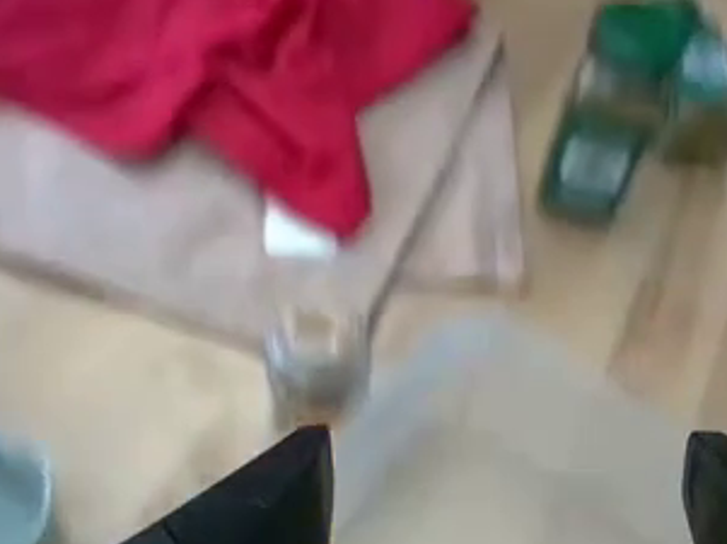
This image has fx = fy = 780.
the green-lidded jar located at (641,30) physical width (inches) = 1.7
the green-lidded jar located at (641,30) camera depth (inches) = 13.3
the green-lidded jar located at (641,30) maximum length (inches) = 4.3
